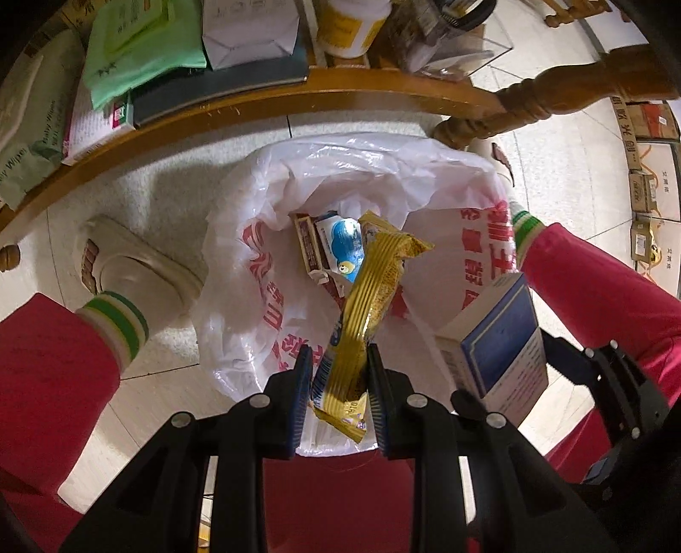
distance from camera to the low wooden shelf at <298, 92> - 166 millimetres
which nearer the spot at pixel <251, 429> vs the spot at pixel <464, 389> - The spot at pixel <251, 429>
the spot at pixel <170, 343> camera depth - 345 millimetres
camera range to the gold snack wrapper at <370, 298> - 100 millimetres
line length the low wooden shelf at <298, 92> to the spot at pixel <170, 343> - 384 millimetres
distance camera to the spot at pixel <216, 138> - 302 millimetres
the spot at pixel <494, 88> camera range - 378 millimetres
